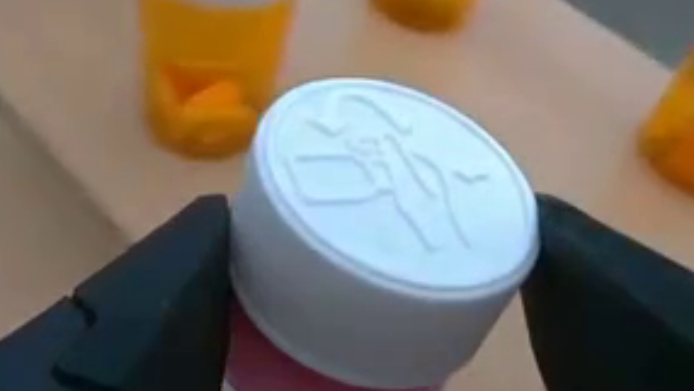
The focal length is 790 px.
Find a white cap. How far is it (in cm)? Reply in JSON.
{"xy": [382, 239], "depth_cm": 9.0}
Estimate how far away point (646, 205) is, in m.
0.243
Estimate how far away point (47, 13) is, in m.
0.261
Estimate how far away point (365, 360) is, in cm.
9.2
